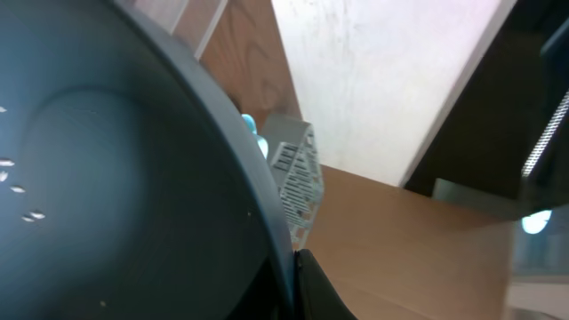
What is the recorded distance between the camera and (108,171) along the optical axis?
128 millimetres

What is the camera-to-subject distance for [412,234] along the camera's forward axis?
1086mm

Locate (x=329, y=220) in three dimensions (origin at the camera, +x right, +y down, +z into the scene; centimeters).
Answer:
(17.1, 23.8, 116.0)

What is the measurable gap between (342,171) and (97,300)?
3.704 ft

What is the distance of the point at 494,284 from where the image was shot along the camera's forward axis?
0.987 metres

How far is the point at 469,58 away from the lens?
49.1 cm

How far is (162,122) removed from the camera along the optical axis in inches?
4.38

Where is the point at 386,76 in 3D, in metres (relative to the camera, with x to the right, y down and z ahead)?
(0.209, -0.176, 0.605)

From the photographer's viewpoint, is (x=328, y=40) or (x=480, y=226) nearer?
(x=328, y=40)

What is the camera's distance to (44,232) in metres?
0.135

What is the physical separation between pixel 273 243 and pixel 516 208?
1.317 metres

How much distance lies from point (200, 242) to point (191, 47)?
0.588 ft

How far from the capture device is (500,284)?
98.4 centimetres

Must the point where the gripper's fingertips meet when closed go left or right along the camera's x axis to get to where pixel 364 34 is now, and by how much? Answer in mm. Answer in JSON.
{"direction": "right", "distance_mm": 140}

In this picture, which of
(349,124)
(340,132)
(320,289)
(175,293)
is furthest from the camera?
(340,132)

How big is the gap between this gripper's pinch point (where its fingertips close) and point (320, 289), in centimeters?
3.1

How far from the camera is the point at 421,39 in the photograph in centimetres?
48.6

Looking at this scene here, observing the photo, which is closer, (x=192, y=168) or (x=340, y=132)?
(x=192, y=168)

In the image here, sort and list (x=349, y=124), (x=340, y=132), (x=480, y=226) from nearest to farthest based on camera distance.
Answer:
(x=349, y=124), (x=340, y=132), (x=480, y=226)

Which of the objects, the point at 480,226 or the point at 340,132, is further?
the point at 480,226

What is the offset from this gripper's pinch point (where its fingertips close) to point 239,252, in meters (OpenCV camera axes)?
(-0.019, 0.004, 0.024)

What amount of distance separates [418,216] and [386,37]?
80.7 cm

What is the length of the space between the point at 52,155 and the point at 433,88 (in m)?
0.629

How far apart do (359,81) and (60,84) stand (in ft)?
1.999

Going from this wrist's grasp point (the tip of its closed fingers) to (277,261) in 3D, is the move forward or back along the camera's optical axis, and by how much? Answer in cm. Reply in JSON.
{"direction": "back", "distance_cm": 2.5}

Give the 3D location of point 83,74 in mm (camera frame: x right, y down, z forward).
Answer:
(-79, -34, 111)

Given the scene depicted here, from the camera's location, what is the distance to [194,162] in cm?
11.2
